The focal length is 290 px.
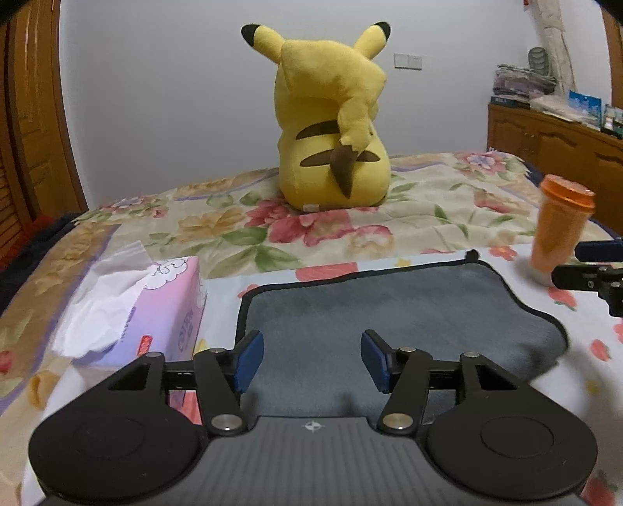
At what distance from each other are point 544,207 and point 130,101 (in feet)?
5.634

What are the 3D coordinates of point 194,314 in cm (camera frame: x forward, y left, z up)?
(26.9, 11.9, -4.5)

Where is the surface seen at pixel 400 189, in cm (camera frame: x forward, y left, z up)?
(63.6, -20.0, 18.6)

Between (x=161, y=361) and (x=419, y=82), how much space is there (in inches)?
69.02

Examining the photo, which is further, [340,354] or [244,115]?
[244,115]

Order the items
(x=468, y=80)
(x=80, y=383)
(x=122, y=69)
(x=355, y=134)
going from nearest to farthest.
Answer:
1. (x=80, y=383)
2. (x=355, y=134)
3. (x=122, y=69)
4. (x=468, y=80)

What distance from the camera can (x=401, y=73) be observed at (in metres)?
1.269

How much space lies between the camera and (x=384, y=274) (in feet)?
1.072

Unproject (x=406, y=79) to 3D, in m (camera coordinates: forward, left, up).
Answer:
(1.292, -0.506, 1.049)

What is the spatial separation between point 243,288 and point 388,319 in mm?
171

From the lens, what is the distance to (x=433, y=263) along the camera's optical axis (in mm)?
339

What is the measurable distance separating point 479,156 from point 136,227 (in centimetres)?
104.0

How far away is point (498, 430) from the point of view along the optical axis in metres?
0.049

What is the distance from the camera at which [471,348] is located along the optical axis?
212 mm

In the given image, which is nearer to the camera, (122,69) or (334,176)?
(334,176)

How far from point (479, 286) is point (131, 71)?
1716 millimetres

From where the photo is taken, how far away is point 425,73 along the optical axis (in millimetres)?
1272

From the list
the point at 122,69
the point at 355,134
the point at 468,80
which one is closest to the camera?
the point at 355,134

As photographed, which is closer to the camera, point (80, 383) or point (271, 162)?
point (80, 383)

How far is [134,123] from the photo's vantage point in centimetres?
118.6

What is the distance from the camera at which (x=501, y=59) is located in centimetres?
119.2

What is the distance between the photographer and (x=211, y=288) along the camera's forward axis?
1.115 feet

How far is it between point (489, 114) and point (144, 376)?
2.057 meters
